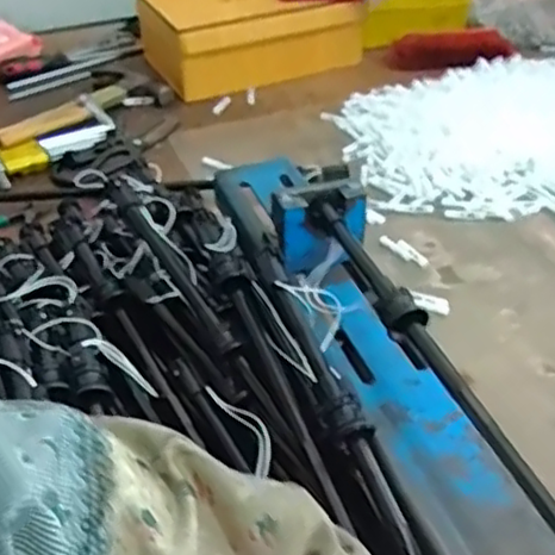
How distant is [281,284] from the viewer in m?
0.531

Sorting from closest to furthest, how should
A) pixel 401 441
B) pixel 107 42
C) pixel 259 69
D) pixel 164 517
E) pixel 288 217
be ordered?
pixel 164 517 → pixel 401 441 → pixel 288 217 → pixel 259 69 → pixel 107 42

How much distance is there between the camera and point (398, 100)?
1.035m

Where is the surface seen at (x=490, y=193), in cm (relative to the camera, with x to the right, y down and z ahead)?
(23.3, -9.1, 84.1)

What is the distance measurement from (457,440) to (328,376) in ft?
0.300

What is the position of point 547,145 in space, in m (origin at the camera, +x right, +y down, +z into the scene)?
(0.310, -0.150, 0.887)

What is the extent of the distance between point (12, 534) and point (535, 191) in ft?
2.449

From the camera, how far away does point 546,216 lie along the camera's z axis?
81.3 centimetres

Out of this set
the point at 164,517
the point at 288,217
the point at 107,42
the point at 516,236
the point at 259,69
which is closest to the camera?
the point at 164,517

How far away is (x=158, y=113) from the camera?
1.034 m

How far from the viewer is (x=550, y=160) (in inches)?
34.31

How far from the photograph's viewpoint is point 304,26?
3.592 feet

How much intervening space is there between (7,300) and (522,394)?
431 millimetres

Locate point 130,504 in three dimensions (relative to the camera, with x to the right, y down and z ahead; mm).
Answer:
(-47, 73, 234)

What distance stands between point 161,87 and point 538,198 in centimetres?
52.8

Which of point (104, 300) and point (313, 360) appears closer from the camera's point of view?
point (313, 360)

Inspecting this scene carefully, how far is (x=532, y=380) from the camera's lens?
2.077ft

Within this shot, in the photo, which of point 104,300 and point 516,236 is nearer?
point 104,300

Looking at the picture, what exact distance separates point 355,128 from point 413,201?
19.0cm

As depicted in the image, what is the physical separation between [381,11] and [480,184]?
1.318ft

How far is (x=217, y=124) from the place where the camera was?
3.366 feet

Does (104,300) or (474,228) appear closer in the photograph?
(104,300)

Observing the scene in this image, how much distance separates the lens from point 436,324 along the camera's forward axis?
2.259 ft
